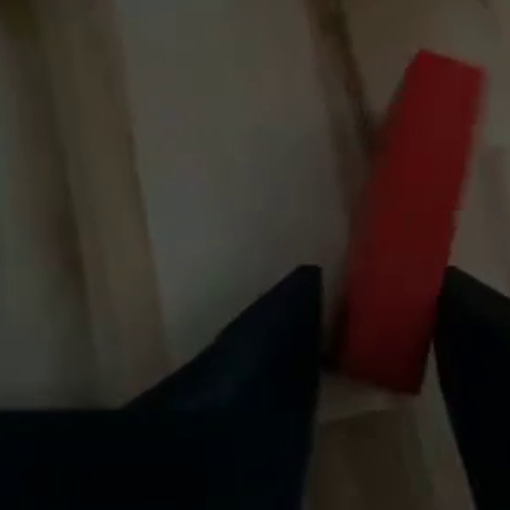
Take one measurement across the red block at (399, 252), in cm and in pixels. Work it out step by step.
True size: about 5.8 cm
Edge pixels: (372, 382), (442, 56)
Size in pixels = sqrt((442 - 372)^2 + (382 - 56)^2) = 333 px
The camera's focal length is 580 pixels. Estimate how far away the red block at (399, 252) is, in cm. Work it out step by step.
Distance from the camera = focal length * true size / size in pixels = 580 * 5.8 / 333 = 10.1 cm
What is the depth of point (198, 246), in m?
0.115
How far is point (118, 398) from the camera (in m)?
0.105
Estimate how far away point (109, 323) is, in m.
0.109
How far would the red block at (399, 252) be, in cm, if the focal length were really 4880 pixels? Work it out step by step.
Distance from the camera = focal length * true size / size in pixels = 4880 * 5.8 / 333 = 85.0 cm
